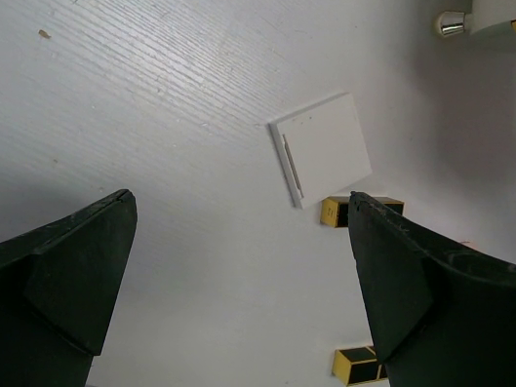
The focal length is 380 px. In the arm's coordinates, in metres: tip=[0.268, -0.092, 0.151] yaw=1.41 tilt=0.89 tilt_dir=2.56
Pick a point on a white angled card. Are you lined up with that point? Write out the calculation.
White angled card: at (325, 148)
Where the gripper would land if it went straight down: (159, 163)
Gap right in the picture ~ 0.133 m
Gap up in the picture ~ 0.007 m
Picture right, in the arm's axes = (cos(yaw), sin(yaw)) = (cos(1.41), sin(1.41)) = (0.160, 0.987)
Picture up, in the arm's axes = (-sin(yaw), cos(yaw)) = (-0.987, 0.160)
Move = gap right * picture right + gap up * picture up = 0.133 * (0.160, 0.987) + 0.007 * (-0.987, 0.160) = (0.014, 0.132) m
New position = tip + move = (0.268, -0.092) + (0.014, 0.132) = (0.282, 0.040) m
Length of the move = sqrt(0.014**2 + 0.132**2) = 0.133 m
Lined up (within 0.02 m)? 0.133 >= 0.02, so no
